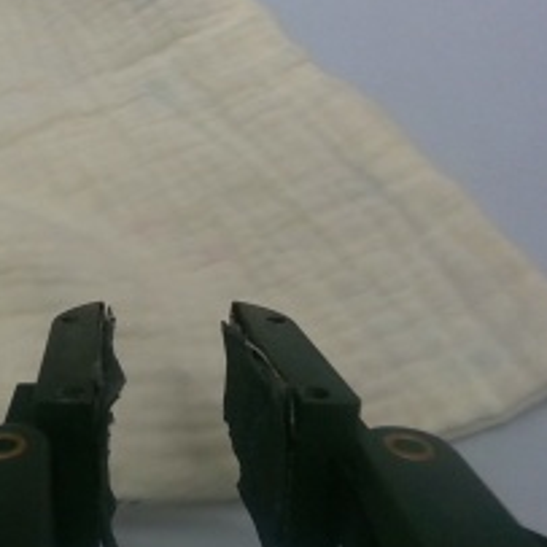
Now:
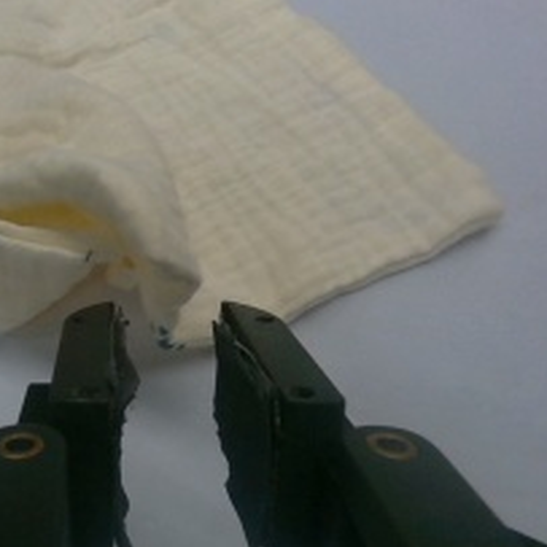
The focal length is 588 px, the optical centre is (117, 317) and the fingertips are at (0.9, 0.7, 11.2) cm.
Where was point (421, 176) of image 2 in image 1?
[490, 301]
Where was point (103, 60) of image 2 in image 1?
[82, 124]
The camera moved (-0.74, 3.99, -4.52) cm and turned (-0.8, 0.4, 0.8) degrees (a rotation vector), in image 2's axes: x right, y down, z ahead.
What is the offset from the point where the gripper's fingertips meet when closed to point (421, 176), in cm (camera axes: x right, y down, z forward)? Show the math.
Match in image 1: (490, 301)
Lens distortion: small
Corrected for the turn = (490, 301) rotated by (0.8, -0.4, -0.8) degrees = (484, 288)
Disparity in y = 288 - 176 = 112 px
Pixels from centre = 288 - 317 = -29 px
Depth = (focal length * move down - pixels from centre * move ahead) / disparity = (588 * 3.99 - (-29) * (-4.52)) / 112 = (2346.12 - 131.08) / 112 = 2215.04 / 112 = 19.8 cm
Right of the camera = (x - centre x) * depth / focal length = (421 - 117) * 19.8 / 588 = 10.2 cm
Down from the camera = (y - centre y) * depth / focal length = (176 - 317) * 19.8 / 588 = -4.7 cm
From the fingertips = (right, down, depth) - fingertips = (10.2, -4.7, 19.8) - (0.9, 0.7, 11.2) = (9.3, -5.4, 8.6) cm
Between the fingers? no
